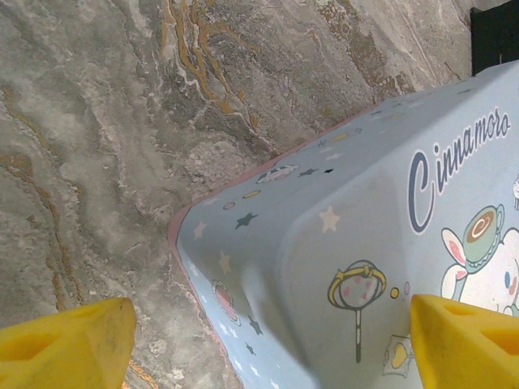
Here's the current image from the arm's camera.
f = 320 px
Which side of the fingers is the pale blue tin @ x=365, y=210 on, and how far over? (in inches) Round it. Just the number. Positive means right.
1
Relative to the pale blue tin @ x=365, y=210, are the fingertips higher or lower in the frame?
lower
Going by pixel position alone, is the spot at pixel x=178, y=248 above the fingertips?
yes
